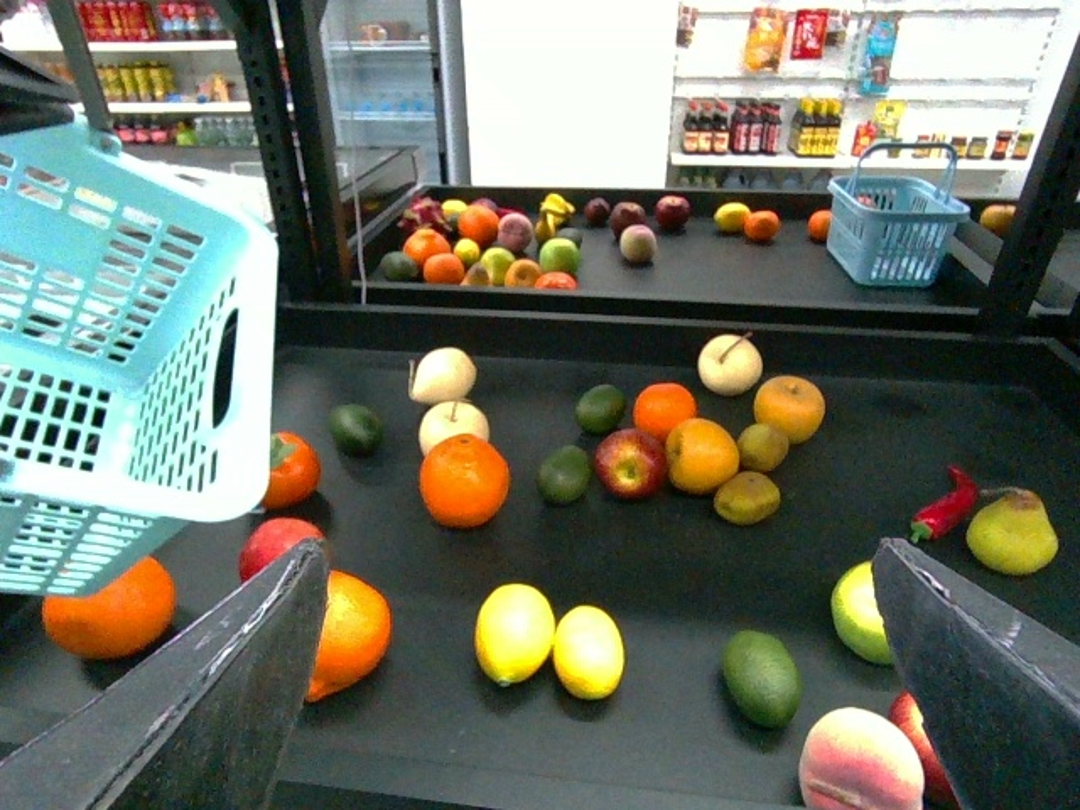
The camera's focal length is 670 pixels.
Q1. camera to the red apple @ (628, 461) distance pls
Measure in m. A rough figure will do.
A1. 0.74 m

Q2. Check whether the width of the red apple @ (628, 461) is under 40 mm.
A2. nope

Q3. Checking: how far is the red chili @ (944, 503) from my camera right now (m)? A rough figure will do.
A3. 0.70 m

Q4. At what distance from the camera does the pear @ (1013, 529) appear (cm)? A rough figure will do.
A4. 62 cm

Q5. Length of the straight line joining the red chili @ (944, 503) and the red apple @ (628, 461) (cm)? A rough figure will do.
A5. 33 cm

